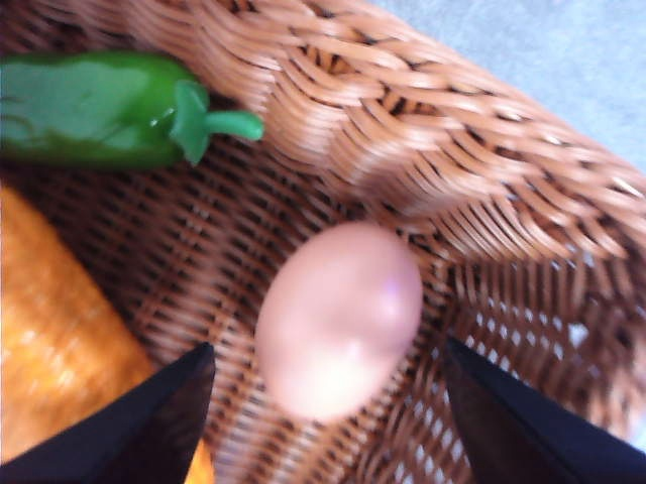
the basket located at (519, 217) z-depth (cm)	12.2
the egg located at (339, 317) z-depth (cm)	12.1
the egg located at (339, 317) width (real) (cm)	4.2
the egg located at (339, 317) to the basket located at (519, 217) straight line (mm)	55
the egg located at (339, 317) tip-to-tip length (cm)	5.9
